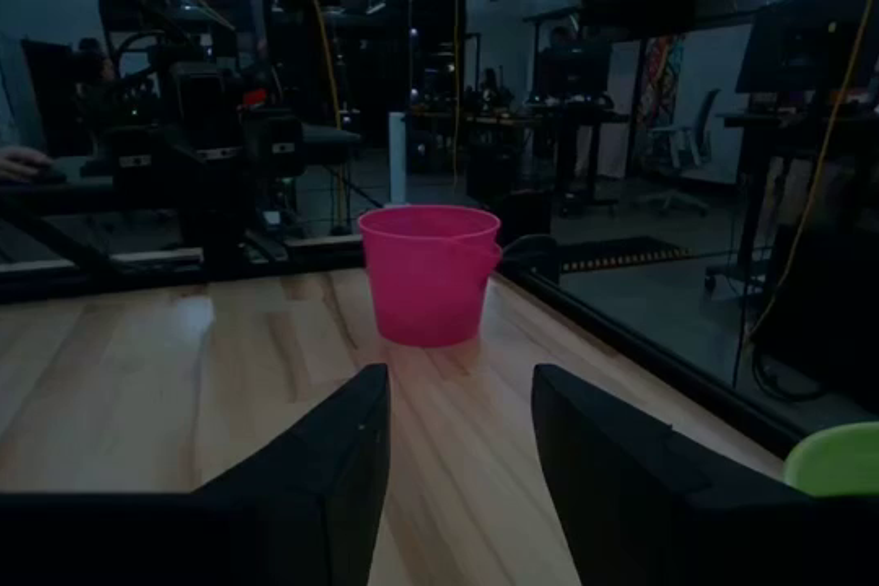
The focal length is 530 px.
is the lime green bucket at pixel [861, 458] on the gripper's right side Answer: Yes
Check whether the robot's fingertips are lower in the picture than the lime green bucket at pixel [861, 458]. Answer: No
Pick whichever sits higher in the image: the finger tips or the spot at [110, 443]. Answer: The finger tips
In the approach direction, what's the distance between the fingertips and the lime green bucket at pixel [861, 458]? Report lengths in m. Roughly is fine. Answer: 0.07 m
